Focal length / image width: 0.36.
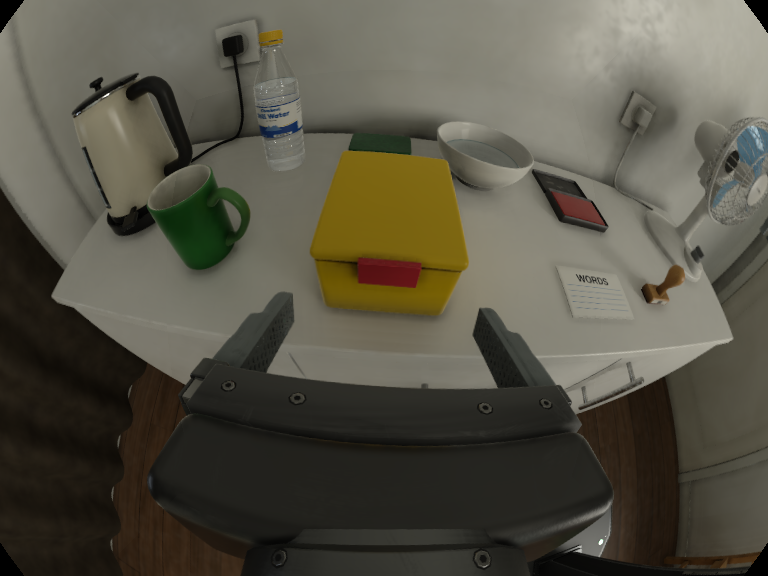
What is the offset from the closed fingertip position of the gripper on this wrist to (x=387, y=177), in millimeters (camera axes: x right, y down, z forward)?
(2, -119, 82)

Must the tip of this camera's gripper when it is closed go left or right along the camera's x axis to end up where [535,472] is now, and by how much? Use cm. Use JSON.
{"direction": "right", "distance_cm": 3.3}

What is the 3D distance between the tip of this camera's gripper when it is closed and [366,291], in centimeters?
6.9

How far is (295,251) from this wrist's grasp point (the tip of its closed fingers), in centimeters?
17.4

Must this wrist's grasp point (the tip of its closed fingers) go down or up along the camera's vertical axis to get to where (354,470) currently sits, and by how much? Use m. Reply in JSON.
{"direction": "down", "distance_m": 0.021}

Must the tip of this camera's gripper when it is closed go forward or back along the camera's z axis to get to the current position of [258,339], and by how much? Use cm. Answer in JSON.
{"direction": "back", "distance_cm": 5.3}

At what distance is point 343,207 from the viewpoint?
8.52 inches

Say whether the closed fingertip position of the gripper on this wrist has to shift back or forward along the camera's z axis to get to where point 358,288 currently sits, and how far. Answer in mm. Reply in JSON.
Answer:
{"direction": "forward", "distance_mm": 63}

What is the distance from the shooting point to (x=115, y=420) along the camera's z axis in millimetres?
630

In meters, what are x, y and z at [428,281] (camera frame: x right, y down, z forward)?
(0.034, -0.005, 0.213)

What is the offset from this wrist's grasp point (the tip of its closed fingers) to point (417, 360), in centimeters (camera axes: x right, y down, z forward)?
(2.9, 5.0, 8.3)

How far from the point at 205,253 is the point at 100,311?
19.8 cm

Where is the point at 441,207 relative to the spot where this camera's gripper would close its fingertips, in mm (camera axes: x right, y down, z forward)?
(48, -84, 62)

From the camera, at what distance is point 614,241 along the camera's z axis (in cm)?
36.0

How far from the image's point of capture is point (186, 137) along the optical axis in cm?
26.8

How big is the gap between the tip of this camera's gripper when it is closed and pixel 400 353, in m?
0.086

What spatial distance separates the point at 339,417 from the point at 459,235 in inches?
6.92

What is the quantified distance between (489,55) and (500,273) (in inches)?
14.99

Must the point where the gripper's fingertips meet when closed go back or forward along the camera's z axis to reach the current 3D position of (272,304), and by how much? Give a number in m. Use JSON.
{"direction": "back", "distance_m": 0.023}

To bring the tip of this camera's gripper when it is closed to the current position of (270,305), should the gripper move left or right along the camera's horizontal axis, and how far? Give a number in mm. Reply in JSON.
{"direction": "left", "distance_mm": 61}
